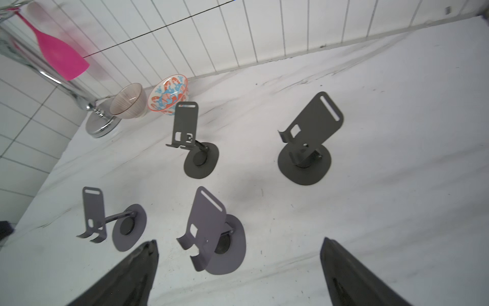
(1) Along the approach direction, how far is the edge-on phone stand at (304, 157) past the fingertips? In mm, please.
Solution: around 147 mm
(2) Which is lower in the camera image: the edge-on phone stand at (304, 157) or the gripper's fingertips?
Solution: the gripper's fingertips
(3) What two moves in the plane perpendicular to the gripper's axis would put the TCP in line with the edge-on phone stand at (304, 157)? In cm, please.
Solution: 9.1 cm to the right; 2.4 cm down
